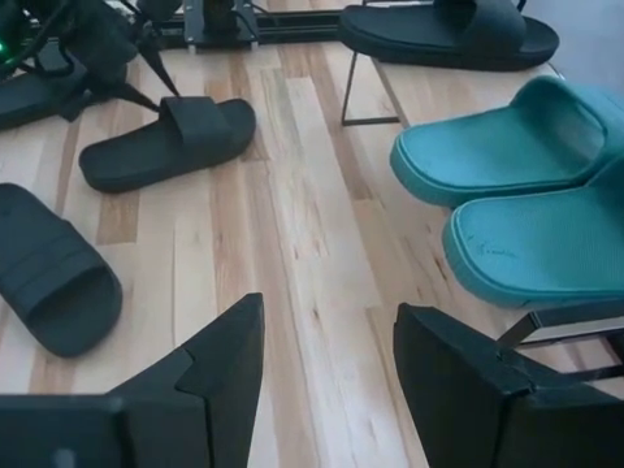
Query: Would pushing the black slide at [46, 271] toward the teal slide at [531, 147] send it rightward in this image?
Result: yes
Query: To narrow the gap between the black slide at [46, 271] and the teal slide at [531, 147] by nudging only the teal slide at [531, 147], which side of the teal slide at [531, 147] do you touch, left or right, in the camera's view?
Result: right
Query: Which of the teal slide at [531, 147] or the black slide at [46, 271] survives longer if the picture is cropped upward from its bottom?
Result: the teal slide
